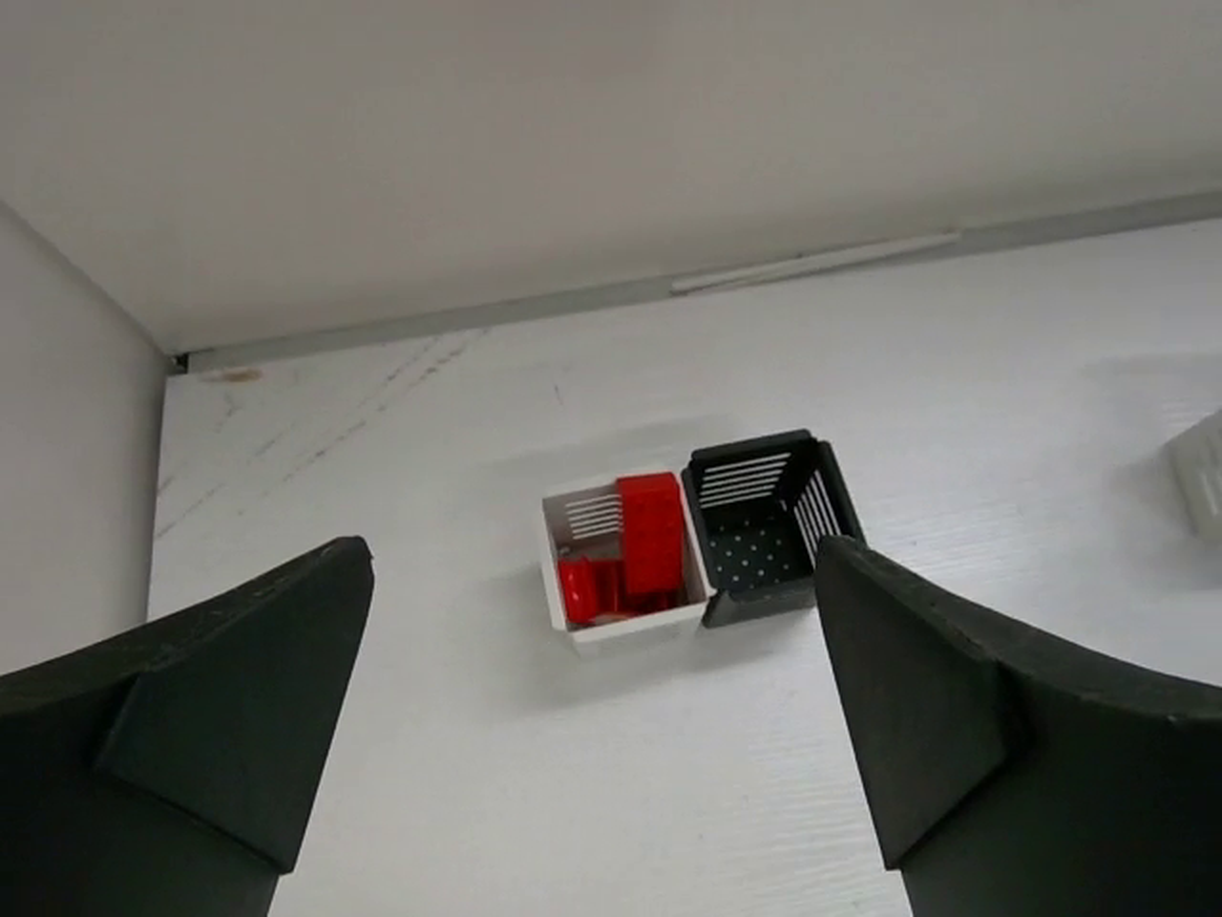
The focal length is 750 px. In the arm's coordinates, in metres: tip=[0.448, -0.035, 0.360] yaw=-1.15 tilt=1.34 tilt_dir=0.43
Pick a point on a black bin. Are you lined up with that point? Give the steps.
Black bin: pixel (766, 495)
Where the gripper would land if lowered straight down: (620, 736)
Offset right in the picture ≈ 0.098 m
Offset up in the picture ≈ 0.147 m
Picture right, in the arm's axes = (cos(yaw), sin(yaw)) = (cos(-1.15), sin(-1.15)) = (0.408, -0.913)
Picture up, in the arm's axes = (-sin(yaw), cos(yaw)) = (0.913, 0.408)
Move = offset right · picture right + offset up · picture up = 0.098 · (0.408, -0.913) + 0.147 · (0.913, 0.408) = (0.174, -0.029) m
New position = tip + move = (0.448, -0.035) + (0.174, -0.029) = (0.622, -0.064) m
Length of the move = √(0.174² + (-0.029)²) = 0.176 m
Lined up (within 0.02 m)? 0.176 ≥ 0.02, so no
